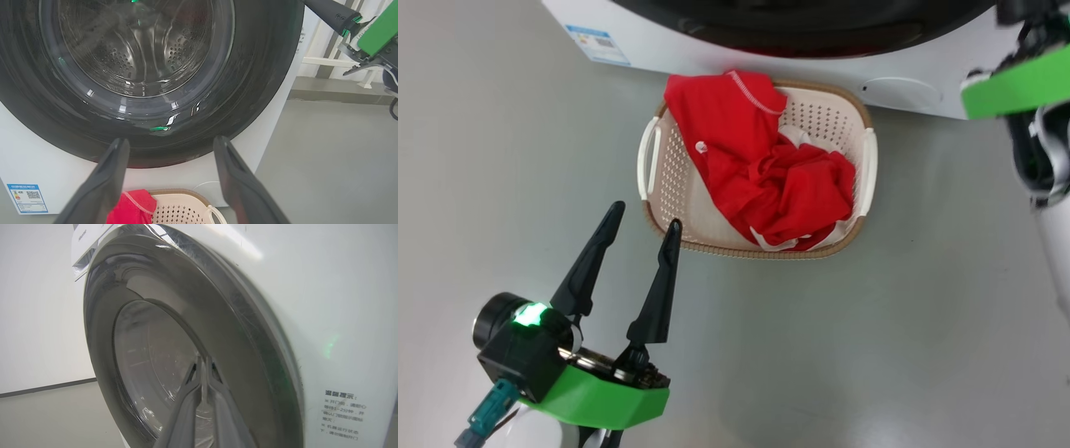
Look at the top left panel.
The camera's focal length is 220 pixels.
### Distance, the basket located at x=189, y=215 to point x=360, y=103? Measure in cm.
roughly 145.9 cm

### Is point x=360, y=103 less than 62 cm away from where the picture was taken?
no

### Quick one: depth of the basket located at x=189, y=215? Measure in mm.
roughly 505 mm

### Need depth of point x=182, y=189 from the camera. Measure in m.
roughly 0.485 m

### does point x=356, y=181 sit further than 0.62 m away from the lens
yes

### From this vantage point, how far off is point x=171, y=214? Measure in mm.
roughly 496 mm

